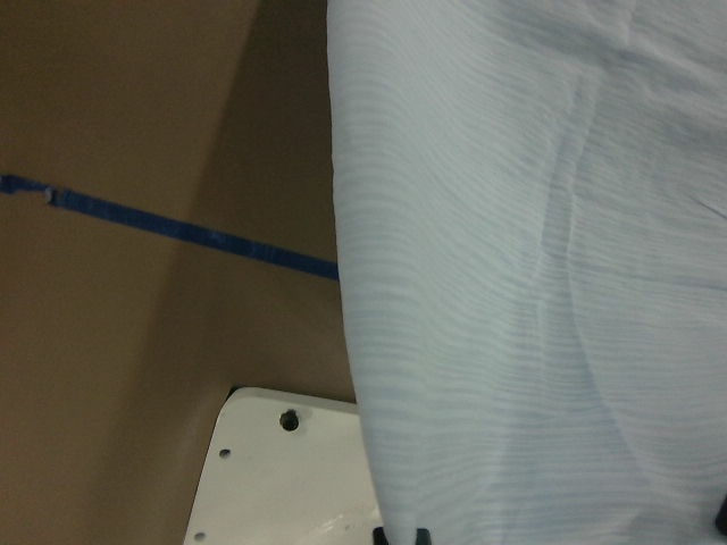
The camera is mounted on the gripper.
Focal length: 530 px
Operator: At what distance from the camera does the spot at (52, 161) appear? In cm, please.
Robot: roughly 26.0 cm
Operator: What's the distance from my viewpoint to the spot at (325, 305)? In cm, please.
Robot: roughly 30.8 cm
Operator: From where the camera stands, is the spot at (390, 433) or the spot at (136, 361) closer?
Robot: the spot at (390, 433)
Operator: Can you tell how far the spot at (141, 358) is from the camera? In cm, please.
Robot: roughly 29.0 cm
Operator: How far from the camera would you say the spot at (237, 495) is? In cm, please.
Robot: roughly 30.6 cm
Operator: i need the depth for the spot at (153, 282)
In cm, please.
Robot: roughly 28.4 cm
